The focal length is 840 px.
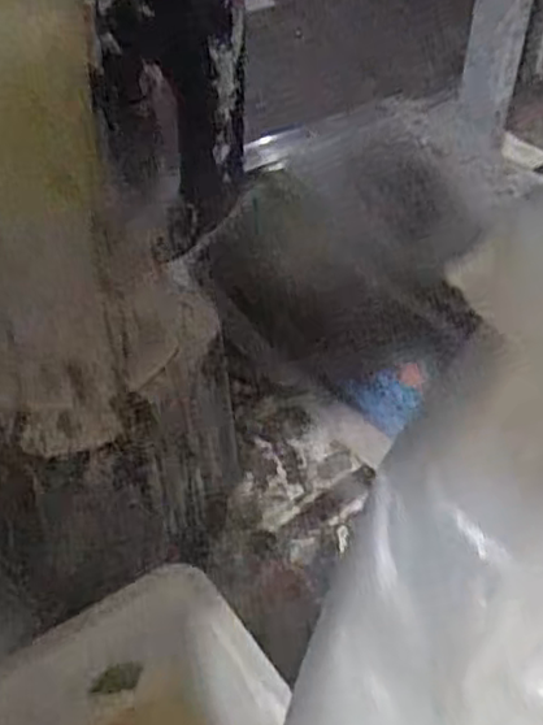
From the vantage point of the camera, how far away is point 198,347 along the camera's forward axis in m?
0.557

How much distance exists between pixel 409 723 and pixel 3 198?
30.7 cm

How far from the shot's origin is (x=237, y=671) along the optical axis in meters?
0.491

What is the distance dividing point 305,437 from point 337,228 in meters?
0.237

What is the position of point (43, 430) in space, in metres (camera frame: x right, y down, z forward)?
(-0.133, 0.039, 0.492)

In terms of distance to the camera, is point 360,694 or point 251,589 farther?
point 251,589

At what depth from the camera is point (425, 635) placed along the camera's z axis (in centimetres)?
29.2

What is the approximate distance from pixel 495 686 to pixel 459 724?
0.079 feet

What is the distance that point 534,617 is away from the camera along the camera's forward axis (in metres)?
0.265

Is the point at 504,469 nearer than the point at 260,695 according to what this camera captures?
Yes

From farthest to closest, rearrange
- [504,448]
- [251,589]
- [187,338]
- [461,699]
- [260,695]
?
[251,589], [187,338], [260,695], [461,699], [504,448]

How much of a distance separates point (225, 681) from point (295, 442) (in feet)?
0.850

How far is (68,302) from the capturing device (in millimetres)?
465

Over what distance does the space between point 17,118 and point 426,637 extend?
288mm

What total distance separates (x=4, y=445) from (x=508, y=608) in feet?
1.049

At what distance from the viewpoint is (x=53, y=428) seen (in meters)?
0.492

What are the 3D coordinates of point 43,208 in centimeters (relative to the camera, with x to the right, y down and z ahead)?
(-12.0, -8.1, 43.4)

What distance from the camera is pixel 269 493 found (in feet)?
2.259

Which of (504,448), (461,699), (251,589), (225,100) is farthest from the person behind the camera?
(251,589)

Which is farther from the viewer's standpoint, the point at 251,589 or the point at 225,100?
the point at 251,589

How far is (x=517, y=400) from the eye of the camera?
23.2 cm

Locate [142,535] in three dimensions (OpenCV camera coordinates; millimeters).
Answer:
(-84, 111, 558)

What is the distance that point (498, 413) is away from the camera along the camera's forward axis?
0.239m
